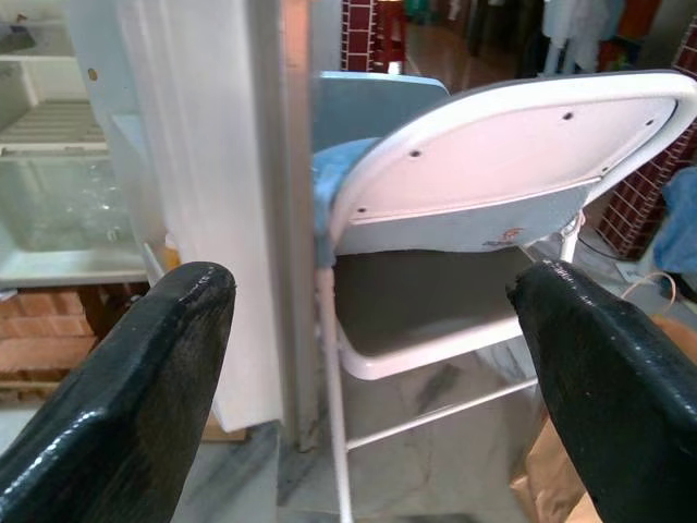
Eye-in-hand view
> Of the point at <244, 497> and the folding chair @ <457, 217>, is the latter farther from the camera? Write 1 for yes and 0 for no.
0
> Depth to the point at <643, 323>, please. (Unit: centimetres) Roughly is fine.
About 7 centimetres.
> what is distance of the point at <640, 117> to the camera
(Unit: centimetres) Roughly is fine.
About 40 centimetres.
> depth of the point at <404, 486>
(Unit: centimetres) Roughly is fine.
About 85 centimetres.
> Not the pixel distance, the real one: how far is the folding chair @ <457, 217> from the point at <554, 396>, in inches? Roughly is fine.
About 17 inches.
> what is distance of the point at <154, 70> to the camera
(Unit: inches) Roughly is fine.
About 12 inches.
